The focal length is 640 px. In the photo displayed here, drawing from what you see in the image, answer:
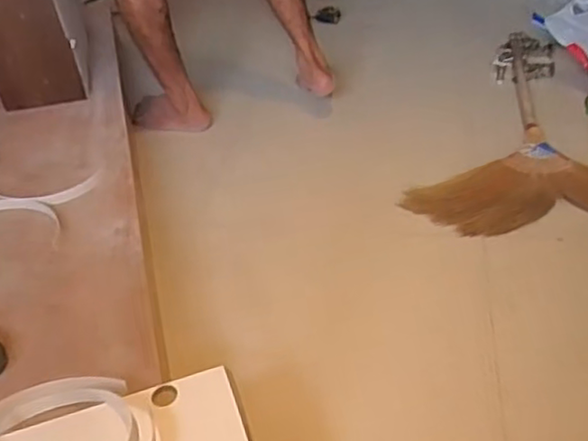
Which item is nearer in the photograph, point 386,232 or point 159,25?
point 386,232

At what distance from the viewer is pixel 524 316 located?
43.24 inches

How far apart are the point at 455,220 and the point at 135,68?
976 mm

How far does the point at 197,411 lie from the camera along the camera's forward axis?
86.2cm

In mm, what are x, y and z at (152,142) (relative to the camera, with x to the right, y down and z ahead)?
(-341, -189, 1630)

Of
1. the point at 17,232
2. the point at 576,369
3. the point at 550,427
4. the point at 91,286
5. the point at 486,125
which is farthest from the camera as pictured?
the point at 486,125

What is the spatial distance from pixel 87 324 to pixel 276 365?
0.33 metres

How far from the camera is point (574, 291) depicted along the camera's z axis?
1129 mm

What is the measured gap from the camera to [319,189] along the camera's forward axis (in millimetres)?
1439

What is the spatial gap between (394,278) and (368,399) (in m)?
0.25

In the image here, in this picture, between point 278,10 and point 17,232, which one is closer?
point 17,232

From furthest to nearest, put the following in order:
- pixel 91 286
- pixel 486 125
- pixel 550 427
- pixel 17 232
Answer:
pixel 486 125 > pixel 17 232 > pixel 91 286 > pixel 550 427

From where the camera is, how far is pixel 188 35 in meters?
1.87

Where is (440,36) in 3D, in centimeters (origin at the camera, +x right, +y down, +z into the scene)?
(47.3, -59.0, 207.7)

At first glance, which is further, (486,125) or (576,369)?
(486,125)

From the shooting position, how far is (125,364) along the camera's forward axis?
0.94 metres

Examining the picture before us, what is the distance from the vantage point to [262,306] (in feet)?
4.08

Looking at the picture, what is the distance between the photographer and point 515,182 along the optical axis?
1347 millimetres

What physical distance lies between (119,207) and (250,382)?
405 mm

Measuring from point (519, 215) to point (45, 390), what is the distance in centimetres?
91.7

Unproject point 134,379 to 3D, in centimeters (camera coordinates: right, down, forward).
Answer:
(-22.3, 22.5, 92.0)

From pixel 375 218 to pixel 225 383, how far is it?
21.71 inches

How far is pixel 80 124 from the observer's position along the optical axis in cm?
147.7
